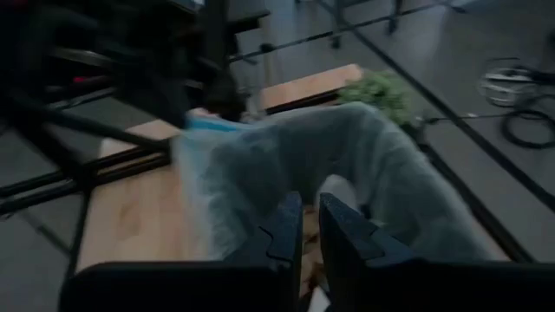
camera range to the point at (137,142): 0.615m.
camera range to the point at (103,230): 0.579m.
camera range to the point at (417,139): 0.577m.
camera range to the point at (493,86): 1.874m.
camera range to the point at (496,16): 2.512m.
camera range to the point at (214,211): 0.246m.
